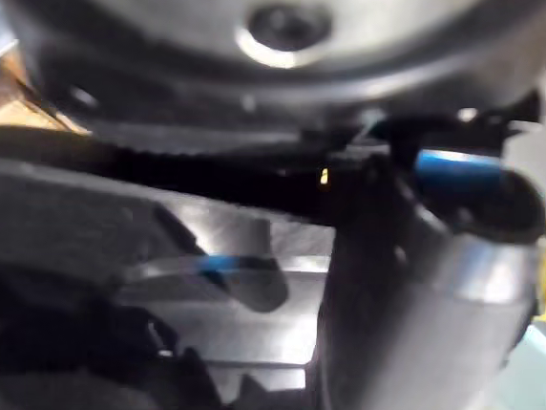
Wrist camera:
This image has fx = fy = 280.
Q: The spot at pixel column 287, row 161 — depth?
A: approx. 6.5 cm
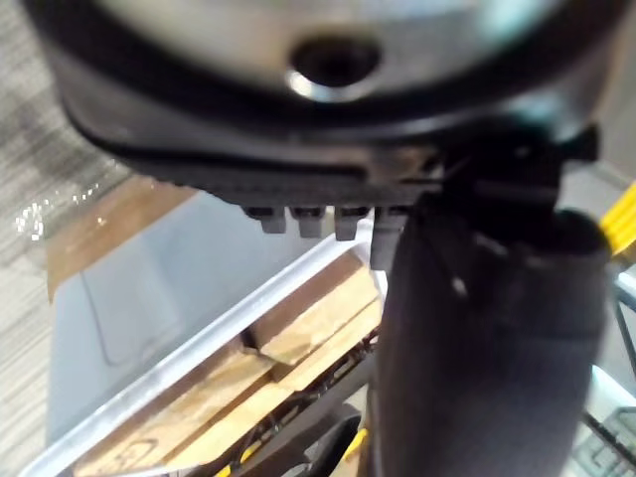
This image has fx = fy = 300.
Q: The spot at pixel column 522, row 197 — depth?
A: approx. 5.0 cm
